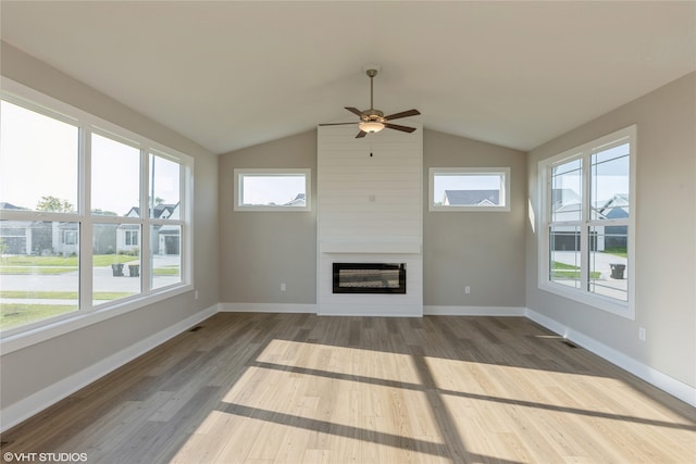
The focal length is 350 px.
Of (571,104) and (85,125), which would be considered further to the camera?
(571,104)

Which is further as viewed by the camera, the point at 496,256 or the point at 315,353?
the point at 496,256

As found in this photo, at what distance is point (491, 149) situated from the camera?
5.82m

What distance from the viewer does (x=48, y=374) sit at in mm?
2646

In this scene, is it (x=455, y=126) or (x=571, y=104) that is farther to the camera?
(x=455, y=126)

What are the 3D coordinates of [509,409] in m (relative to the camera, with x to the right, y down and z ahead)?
(1.24, 1.37, 2.66)

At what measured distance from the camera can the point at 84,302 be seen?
120 inches

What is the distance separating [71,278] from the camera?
2.96m

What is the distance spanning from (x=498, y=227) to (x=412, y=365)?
3246mm

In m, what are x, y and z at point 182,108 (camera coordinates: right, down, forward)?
(-1.85, -1.38, 3.86)

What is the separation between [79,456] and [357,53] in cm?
378

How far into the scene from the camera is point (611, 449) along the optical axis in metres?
2.18

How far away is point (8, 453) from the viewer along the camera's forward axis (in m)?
2.07

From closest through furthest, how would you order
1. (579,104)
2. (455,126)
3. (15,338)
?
(15,338) < (579,104) < (455,126)

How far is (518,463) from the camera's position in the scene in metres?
2.04

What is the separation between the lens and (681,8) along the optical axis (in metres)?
2.15

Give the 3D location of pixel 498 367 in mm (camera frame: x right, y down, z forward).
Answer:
(1520, 1372, 3490)

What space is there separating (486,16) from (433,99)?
6.35ft

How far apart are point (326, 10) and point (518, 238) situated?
4.71 m

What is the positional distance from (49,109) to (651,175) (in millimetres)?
5162

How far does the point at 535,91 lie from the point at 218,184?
4.84 metres

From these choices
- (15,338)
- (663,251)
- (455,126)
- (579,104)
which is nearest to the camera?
(15,338)

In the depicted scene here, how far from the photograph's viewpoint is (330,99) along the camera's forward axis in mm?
4609
